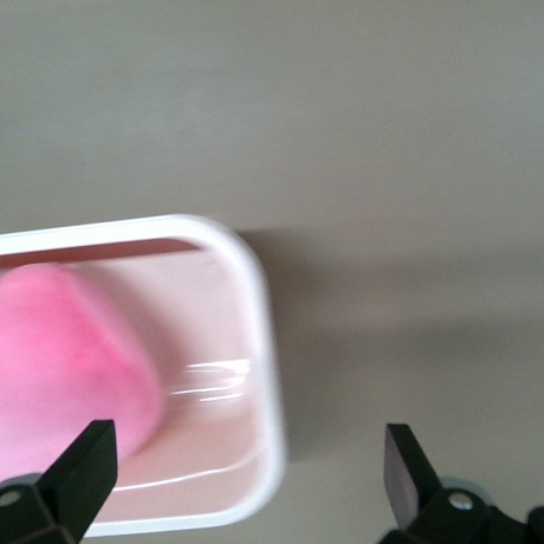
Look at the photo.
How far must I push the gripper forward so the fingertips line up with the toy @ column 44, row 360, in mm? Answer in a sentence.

The remaining forward travel before the fingers are even with the toy @ column 44, row 360 is 175 mm.

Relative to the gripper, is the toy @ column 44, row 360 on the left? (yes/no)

yes

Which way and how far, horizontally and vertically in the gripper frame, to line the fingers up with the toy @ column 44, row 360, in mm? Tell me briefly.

Move 168 mm left and 30 mm down.

